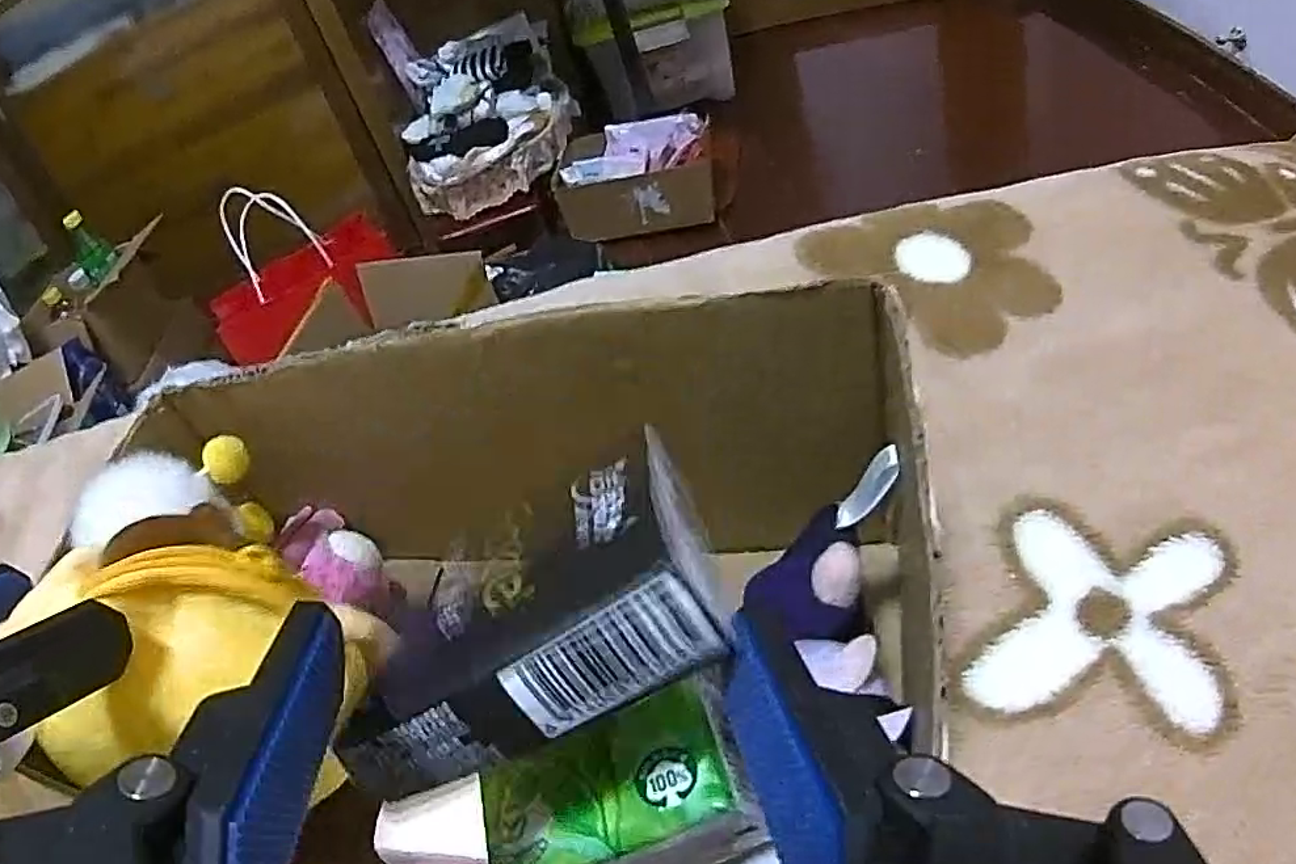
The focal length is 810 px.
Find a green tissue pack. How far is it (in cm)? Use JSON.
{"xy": [632, 805], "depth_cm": 13.3}
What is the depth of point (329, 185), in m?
1.392
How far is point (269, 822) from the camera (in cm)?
7.7
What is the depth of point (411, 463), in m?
0.264
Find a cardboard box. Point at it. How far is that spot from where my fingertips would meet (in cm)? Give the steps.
Where the fingertips would meet: at (538, 636), depth: about 12.9 cm
Cardboard box: at (653, 202), depth: about 116.3 cm
Forward = object depth - fingertip depth = 116.3 - 12.9 = 103.4 cm
Right of the fingertips: about 18.0 cm
Down from the fingertips: about -34.8 cm
Straight-line distance = sqrt(forward^2 + right^2 + down^2) = sqrt(103.4^2 + 18.0^2 + (-34.8)^2) = 110.6 cm
